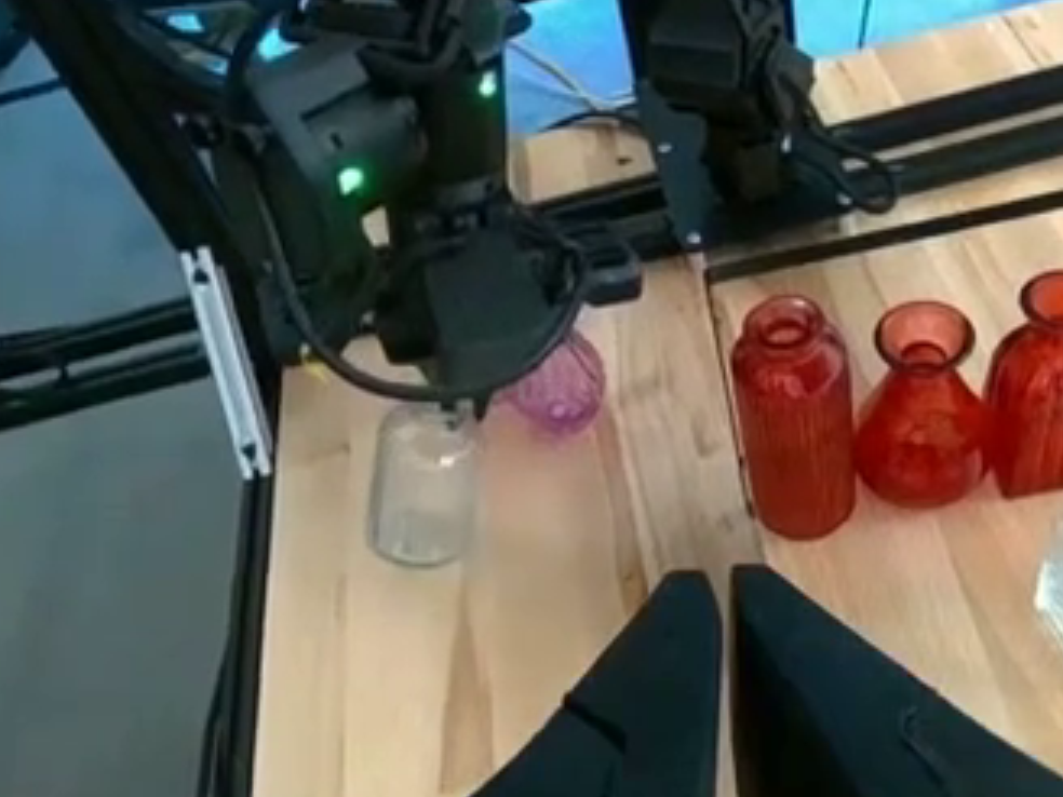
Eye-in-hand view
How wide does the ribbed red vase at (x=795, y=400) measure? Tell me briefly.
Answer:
About 1.9 in, judging by the image.
